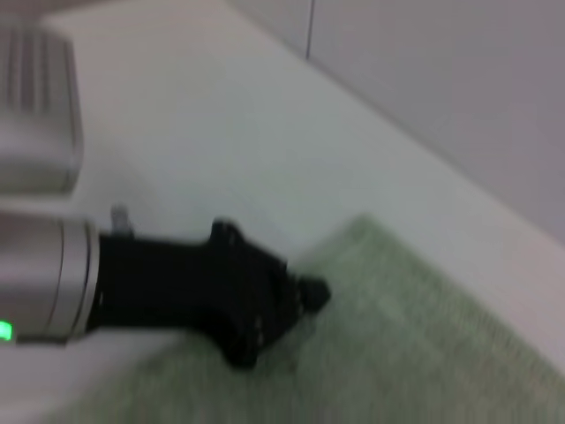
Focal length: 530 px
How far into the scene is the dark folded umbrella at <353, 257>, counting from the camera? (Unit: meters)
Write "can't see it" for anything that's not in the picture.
can't see it

